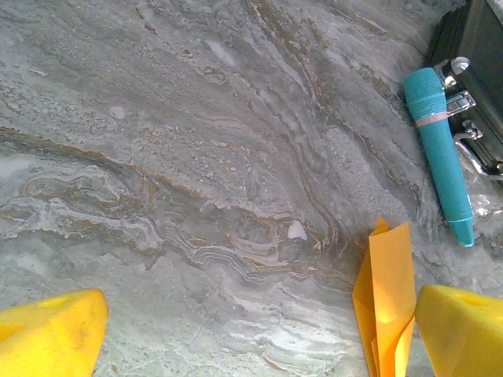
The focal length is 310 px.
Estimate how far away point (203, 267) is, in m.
0.236
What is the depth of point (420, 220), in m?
0.383
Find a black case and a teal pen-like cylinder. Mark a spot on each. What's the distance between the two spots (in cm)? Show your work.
Black case: pixel (475, 64), depth ≈ 40.1 cm
Teal pen-like cylinder: pixel (440, 157), depth ≈ 39.4 cm
Offset across the image ≈ 13.4 cm
Depth offset = 40.1 - 39.4 = 0.7 cm
Total distance = sqrt(offset across the image^2 + depth offset^2) = sqrt(13.4^2 + 0.7^2) = 13.4 cm
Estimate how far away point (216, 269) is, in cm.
24.0
